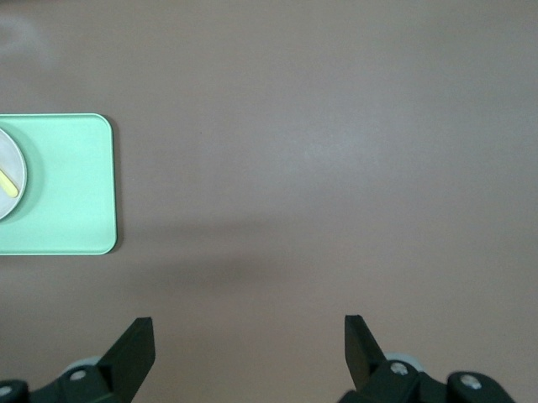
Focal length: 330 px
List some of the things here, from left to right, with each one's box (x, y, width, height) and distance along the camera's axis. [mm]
- mint green tray: [0, 114, 117, 141], 614 mm
- white plate: [0, 129, 27, 91], 608 mm
- yellow utensil: [0, 169, 18, 29], 606 mm

